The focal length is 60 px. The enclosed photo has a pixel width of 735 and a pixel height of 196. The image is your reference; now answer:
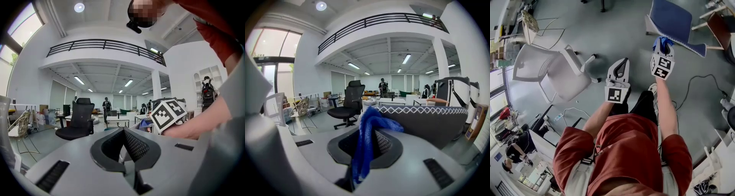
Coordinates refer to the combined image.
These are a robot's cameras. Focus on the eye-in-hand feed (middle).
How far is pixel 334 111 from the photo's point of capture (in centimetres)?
89.5

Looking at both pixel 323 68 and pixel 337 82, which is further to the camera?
pixel 337 82

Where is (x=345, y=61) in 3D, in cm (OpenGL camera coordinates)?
(-144.4, 223.1, -314.0)

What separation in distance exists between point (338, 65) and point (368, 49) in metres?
2.655

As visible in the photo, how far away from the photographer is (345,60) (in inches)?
121.81

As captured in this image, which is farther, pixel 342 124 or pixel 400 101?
pixel 400 101

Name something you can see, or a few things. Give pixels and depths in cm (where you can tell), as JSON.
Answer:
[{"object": "blue cloth", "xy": [367, 132]}, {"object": "black office chair", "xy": [347, 104], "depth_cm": 129.0}]

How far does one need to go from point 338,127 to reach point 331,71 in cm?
407.9

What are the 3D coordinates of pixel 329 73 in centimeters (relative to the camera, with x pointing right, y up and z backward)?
(-271.4, 165.6, -348.4)

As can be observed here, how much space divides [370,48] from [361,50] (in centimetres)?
43.7

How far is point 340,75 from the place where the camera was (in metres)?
4.459

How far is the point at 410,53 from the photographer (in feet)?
6.837

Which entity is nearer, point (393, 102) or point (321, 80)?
point (393, 102)

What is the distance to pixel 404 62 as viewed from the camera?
264.7 centimetres

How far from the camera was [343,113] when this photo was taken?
0.803 metres

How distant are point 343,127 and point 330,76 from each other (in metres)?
3.861

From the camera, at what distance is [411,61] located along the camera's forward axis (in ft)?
9.654

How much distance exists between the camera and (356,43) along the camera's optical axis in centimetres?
149.0
